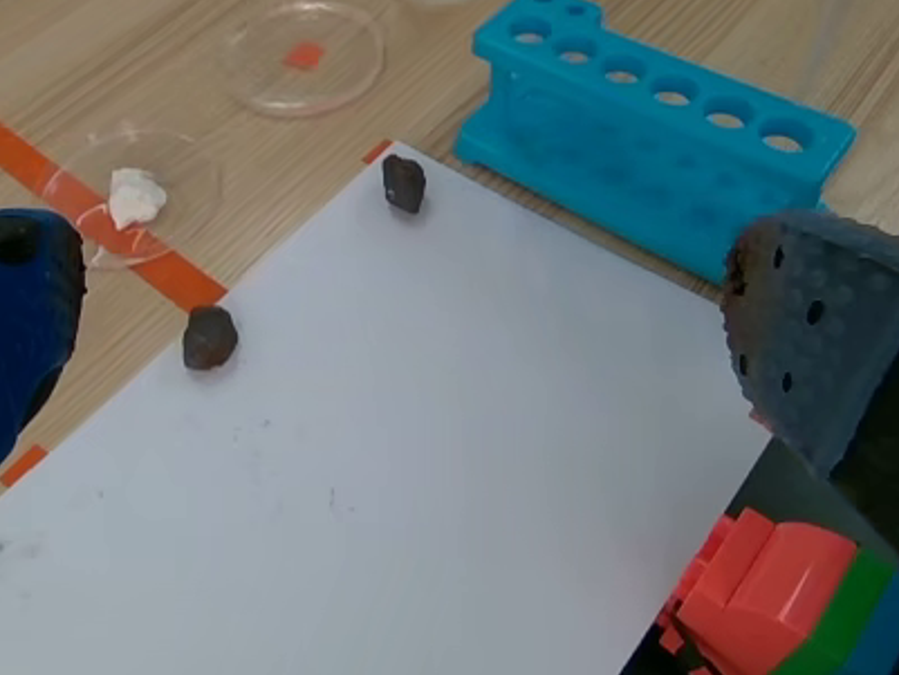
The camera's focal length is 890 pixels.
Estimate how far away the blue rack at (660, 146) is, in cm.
36.2
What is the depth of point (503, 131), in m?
0.402
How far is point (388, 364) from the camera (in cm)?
35.9
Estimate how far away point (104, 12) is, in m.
0.540
